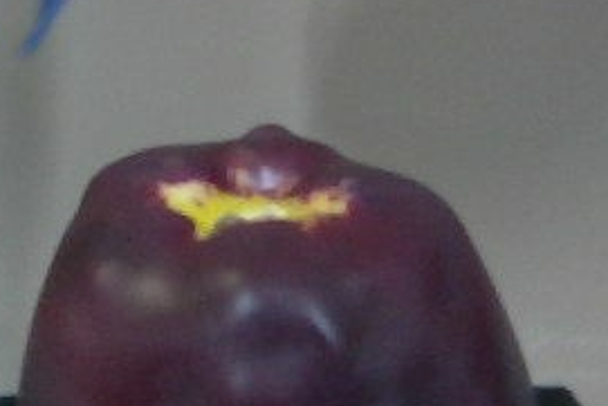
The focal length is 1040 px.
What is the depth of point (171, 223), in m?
0.177
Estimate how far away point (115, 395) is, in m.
0.160
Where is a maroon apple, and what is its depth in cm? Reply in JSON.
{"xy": [274, 395], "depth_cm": 16.0}
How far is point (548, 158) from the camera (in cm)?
25.1
